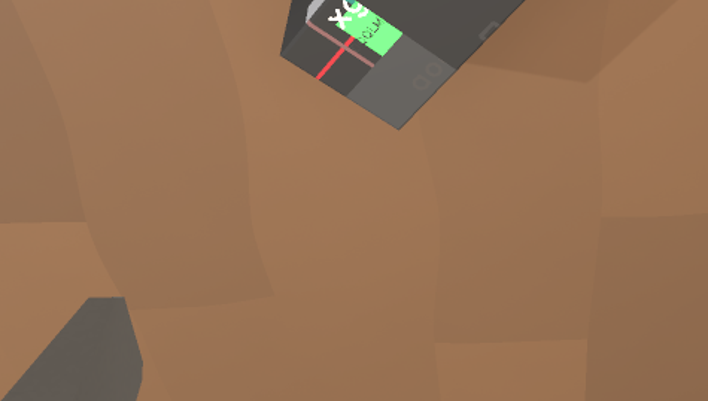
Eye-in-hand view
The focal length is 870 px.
Q1. the depth at the spot at (671, 322) in cm?
A1. Approximately 32.6 cm

Q2. More than 40 cm between the camera and the spot at (634, 172)? (Y/N)
A2. N

Q3. What distance separates the spot at (452, 312) from the spot at (634, 172) in cm?
A3. Approximately 8.9 cm

